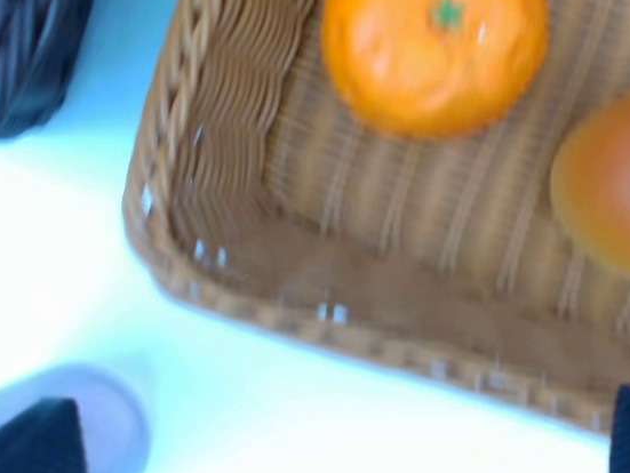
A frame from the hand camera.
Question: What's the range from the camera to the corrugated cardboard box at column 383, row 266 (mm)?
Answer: No corrugated cardboard box in this image.

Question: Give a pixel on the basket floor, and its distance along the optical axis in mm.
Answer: column 336, row 281, 254mm

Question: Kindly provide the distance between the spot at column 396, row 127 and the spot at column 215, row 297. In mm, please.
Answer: 92mm.

